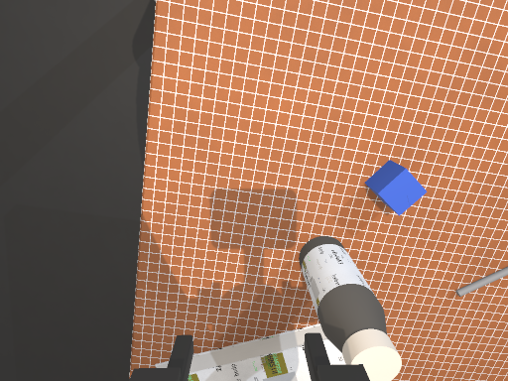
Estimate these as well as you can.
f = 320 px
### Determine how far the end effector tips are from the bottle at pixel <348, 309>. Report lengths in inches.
3 inches

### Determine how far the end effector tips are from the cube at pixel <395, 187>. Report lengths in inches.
6 inches

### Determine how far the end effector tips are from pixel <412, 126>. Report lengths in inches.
8 inches

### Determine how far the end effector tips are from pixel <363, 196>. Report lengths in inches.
7 inches

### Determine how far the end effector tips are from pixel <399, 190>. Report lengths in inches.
7 inches

